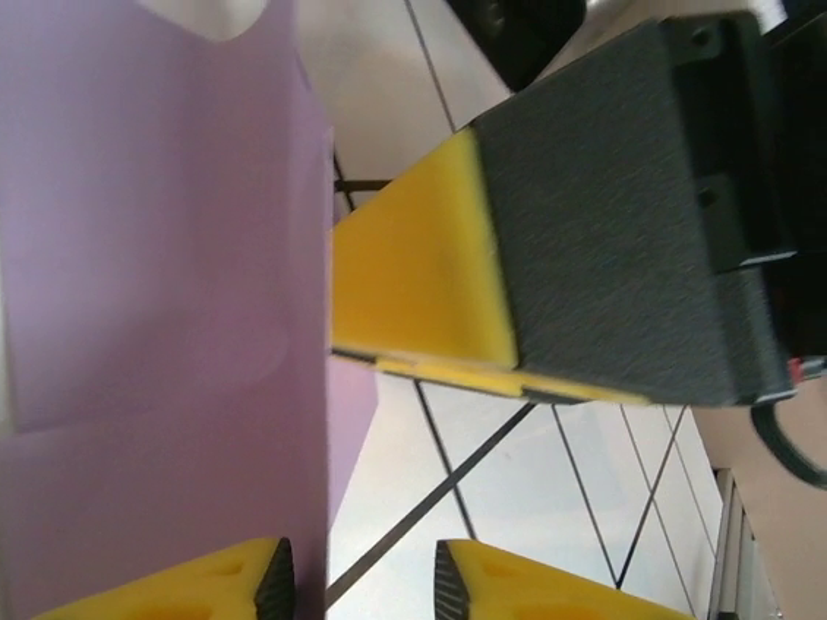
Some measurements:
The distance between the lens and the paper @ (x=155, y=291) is 12.0 centimetres.
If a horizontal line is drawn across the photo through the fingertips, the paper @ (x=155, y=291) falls above it.
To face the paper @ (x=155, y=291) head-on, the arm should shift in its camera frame up.
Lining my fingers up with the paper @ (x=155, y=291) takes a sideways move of 4.3 centimetres to the left.
